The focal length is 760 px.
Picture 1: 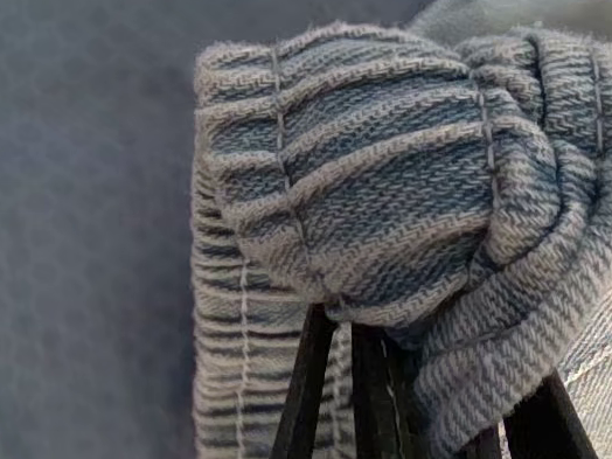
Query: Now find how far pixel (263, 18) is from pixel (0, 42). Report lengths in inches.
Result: ~2.5 inches
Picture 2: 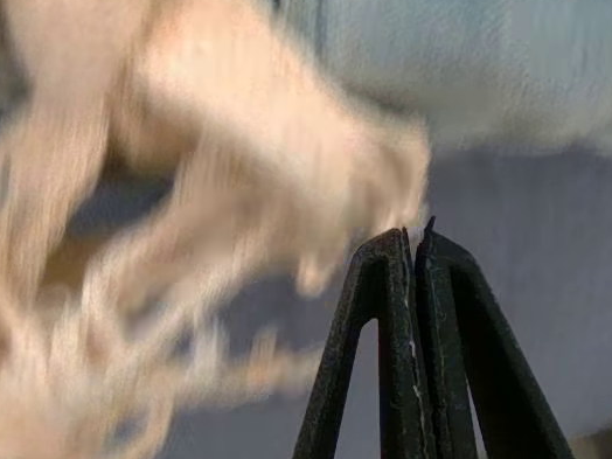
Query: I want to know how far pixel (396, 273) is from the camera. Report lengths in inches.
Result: ~4.3 inches
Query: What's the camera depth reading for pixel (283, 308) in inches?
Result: ~7.8 inches
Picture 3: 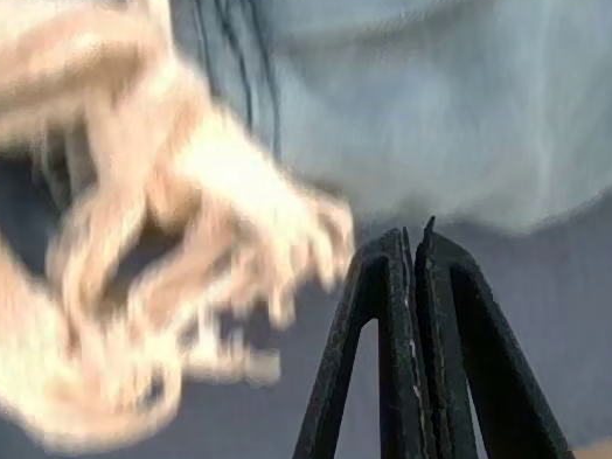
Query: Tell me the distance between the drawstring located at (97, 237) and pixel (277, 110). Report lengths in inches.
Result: ~2.0 inches
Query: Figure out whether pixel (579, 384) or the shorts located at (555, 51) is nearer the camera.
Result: the shorts located at (555, 51)
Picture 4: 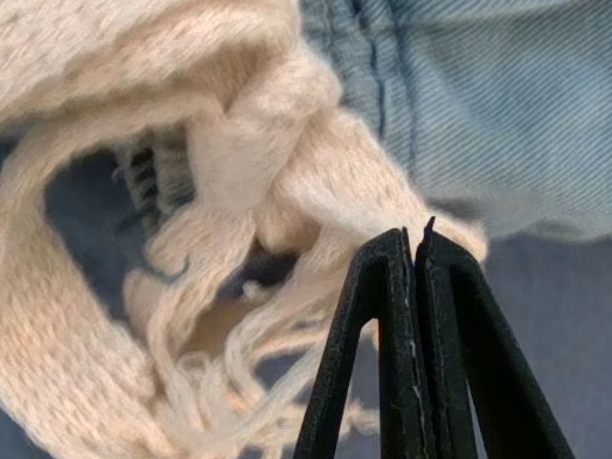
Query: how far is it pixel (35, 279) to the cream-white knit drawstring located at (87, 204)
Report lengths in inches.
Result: ~2.1 inches
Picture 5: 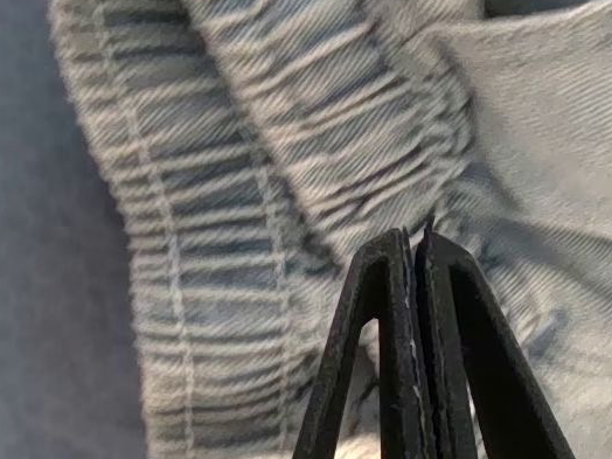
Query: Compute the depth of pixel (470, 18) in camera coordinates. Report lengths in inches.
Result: ~6.2 inches
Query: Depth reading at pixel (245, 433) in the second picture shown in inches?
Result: ~7.9 inches
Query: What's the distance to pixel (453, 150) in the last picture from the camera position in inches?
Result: ~7.1 inches
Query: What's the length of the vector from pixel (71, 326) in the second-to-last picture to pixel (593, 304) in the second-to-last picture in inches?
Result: ~6.9 inches
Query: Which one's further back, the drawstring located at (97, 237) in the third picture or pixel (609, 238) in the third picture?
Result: pixel (609, 238) in the third picture
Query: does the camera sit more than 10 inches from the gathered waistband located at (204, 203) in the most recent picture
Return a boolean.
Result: false
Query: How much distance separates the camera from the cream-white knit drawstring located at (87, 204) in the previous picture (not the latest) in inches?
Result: ~7.0 inches
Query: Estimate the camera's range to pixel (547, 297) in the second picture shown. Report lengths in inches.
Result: ~8.7 inches
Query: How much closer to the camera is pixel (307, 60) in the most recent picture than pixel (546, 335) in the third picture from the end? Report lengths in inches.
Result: 4.9 inches
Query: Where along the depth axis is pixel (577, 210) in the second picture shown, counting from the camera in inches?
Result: ~8.3 inches
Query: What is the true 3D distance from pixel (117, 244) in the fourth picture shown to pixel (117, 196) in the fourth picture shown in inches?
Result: ~0.5 inches
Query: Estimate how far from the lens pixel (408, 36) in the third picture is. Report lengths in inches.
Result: ~7.9 inches
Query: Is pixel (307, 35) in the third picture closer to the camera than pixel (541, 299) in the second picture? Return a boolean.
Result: true
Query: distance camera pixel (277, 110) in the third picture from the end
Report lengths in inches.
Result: ~7.3 inches
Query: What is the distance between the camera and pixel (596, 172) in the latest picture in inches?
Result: ~6.8 inches
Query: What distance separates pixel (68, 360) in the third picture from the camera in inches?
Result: ~6.6 inches
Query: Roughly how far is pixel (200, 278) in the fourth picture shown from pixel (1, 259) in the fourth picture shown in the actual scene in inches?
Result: ~1.3 inches
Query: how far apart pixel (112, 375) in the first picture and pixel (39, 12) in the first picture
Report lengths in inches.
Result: ~3.8 inches
